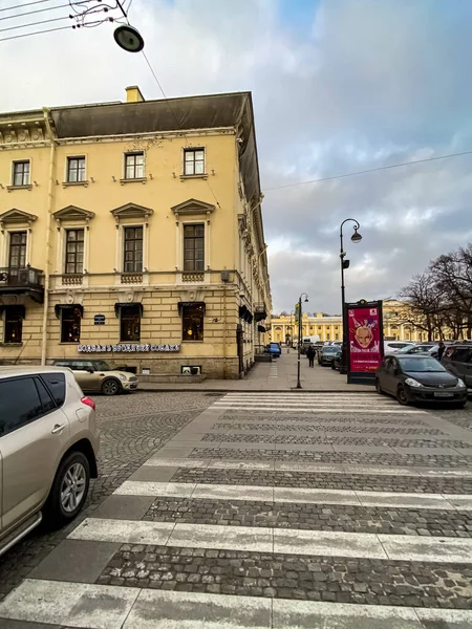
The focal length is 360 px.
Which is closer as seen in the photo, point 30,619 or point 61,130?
point 30,619

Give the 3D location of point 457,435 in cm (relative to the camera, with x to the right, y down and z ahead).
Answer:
(473, 258, 777)

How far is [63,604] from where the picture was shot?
2.59 m

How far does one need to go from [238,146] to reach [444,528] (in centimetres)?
2076

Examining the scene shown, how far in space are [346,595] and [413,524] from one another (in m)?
1.53

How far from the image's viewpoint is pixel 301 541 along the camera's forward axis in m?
3.45

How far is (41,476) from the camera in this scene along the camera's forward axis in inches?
129

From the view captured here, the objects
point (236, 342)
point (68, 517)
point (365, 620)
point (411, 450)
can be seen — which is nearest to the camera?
point (365, 620)

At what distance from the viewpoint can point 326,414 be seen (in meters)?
10.1

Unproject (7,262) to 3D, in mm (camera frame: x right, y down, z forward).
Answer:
(-13409, -3052, 21406)

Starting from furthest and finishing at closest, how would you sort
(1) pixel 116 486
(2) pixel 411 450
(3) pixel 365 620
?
1. (2) pixel 411 450
2. (1) pixel 116 486
3. (3) pixel 365 620

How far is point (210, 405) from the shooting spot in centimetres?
1180

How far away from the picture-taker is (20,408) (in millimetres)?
3357

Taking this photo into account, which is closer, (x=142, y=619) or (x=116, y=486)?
(x=142, y=619)

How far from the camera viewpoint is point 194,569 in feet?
9.86

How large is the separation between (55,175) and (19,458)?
2226cm

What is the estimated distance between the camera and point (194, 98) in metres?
20.0

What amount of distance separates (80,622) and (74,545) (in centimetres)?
106

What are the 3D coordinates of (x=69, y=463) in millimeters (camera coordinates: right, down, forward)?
(-1734, 1559, 3799)

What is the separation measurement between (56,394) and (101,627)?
2266 mm

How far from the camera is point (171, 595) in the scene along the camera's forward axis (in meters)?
2.68

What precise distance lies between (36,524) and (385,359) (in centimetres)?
1310

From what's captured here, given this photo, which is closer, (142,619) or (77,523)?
(142,619)
